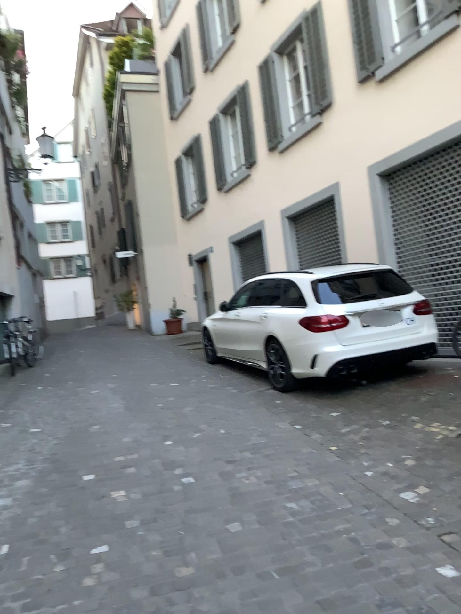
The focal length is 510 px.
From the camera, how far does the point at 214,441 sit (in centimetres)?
441

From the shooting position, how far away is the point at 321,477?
348cm

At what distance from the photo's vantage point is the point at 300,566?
2.44 m

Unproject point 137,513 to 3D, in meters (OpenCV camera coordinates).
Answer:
(-0.57, 1.30, 3.13)

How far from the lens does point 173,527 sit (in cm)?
292

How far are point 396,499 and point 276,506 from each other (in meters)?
0.72

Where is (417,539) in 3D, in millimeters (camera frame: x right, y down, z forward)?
(957, 1218, 2602)

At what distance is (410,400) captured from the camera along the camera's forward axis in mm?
4770

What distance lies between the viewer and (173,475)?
370 centimetres

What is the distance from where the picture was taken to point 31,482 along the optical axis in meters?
3.78

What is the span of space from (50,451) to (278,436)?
199 centimetres

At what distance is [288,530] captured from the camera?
2.78 metres

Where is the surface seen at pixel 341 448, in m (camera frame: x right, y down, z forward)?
(0.87, 1.16, 3.99)

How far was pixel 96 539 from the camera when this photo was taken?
2852 mm
